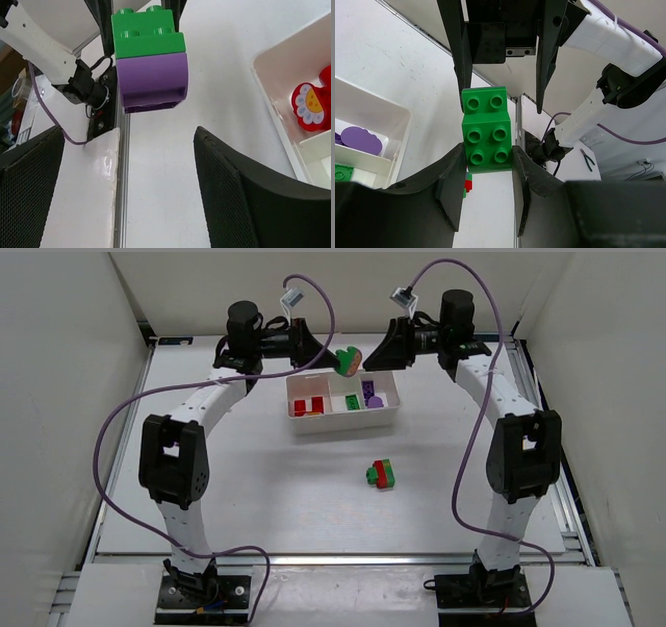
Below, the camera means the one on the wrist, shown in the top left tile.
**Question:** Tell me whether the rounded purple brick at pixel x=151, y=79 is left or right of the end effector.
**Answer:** right

